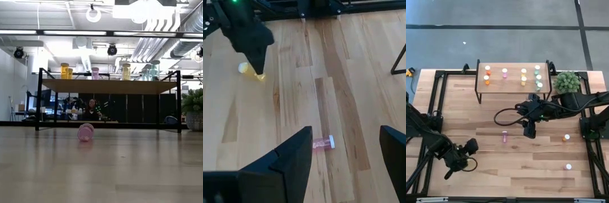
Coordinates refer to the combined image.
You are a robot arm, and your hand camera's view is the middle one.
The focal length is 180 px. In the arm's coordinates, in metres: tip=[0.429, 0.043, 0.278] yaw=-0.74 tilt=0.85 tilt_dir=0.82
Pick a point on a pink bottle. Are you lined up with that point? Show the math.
Pink bottle: pixel (323, 143)
Going straight down, the gripper lands at: (336, 179)
Error right in the picture ≈ -0.027 m
Error up in the picture ≈ 0.068 m
Picture right, in the arm's axes = (cos(yaw), sin(yaw)) = (cos(-0.74), sin(-0.74)) = (0.738, -0.674)
Picture up, in the arm's axes = (-sin(yaw), cos(yaw)) = (0.674, 0.738)
Move = error right × picture right + error up × picture up = -0.027 × (0.738, -0.674) + 0.068 × (0.674, 0.738) = (0.026, 0.068) m
Target = tip + move = (0.429, 0.043) + (0.026, 0.068) = (0.455, 0.111) m
Distance to move = √(0.026² + 0.068²) = 0.073 m
Lined up (within 0.02 m)? 0.073 ≥ 0.02, so no
